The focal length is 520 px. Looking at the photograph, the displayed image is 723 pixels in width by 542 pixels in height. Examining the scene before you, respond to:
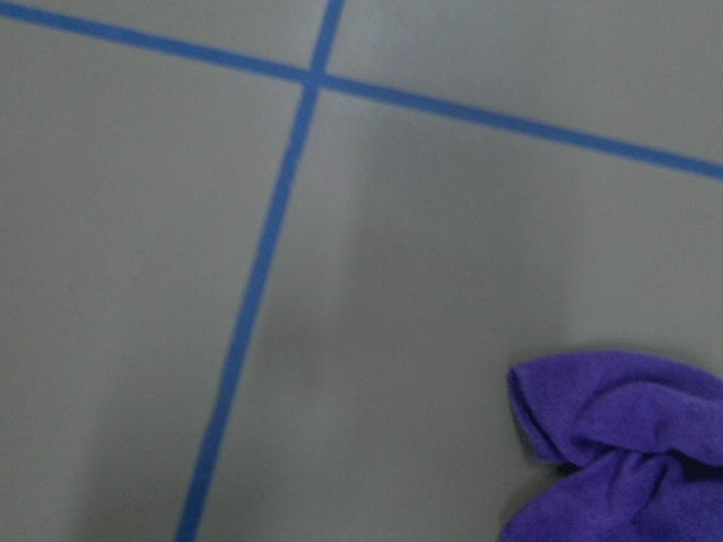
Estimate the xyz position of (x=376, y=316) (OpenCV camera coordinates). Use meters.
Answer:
(0.008, 0.026, 0.283)

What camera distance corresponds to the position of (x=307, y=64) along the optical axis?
0.303 metres

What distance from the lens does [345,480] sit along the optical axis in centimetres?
26.9

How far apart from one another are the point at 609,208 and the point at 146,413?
0.912 ft

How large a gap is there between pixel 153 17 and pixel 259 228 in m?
0.141

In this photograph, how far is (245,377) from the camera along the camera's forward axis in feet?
0.898

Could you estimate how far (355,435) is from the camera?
273 millimetres

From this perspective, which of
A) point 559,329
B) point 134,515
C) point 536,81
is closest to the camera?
point 134,515

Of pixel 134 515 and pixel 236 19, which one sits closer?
pixel 134 515

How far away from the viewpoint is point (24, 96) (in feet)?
0.954

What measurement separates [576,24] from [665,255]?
0.150m

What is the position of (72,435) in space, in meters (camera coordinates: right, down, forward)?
(-0.147, 0.084, 0.264)

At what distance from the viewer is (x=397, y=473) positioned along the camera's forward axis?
0.271 meters

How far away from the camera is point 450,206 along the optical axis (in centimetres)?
29.6

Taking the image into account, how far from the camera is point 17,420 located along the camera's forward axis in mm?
263

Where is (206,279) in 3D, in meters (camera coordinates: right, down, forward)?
(-0.084, 0.005, 0.281)

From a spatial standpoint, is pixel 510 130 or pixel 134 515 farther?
pixel 510 130

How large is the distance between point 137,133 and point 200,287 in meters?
0.094

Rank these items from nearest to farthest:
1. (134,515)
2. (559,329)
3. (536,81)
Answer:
1. (134,515)
2. (559,329)
3. (536,81)

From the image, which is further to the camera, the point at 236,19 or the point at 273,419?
the point at 236,19

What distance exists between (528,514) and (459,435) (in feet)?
0.162

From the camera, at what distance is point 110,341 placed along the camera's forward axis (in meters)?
0.273
